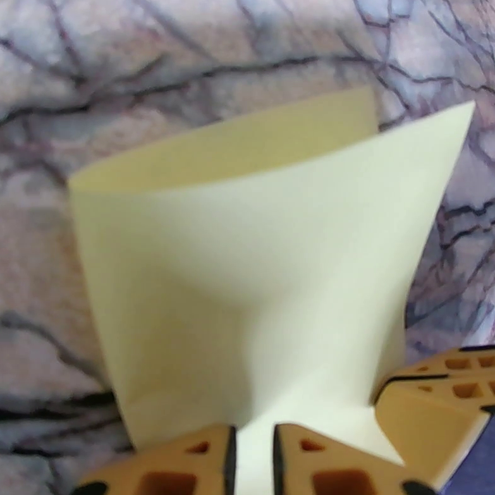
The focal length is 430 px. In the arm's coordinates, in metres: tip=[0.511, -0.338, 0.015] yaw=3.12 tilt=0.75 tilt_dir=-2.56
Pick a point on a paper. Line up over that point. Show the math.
Paper: at (249, 253)
Going straight down, the gripper lands at: (232, 425)
Gap right in the picture: about 0.001 m
Gap up in the picture: about 0.041 m
Picture right, in the arm's axes = (cos(yaw), sin(yaw)) = (cos(3.12), sin(3.12)) = (-1.000, 0.022)
Picture up, in the arm's axes = (-sin(yaw), cos(yaw)) = (-0.022, -1.000)
Move = gap right * picture right + gap up * picture up = 0.001 * (-1.000, 0.022) + 0.041 * (-0.022, -1.000) = (-0.002, -0.041) m
Goal = tip + move = (0.511, -0.338) + (-0.002, -0.041) = (0.509, -0.379) m
Distance to move = sqrt((-0.002)^2 + (-0.041)^2) = 0.041 m
Lined up before moving (within 0.02 m)? 0.041 >= 0.02, so no
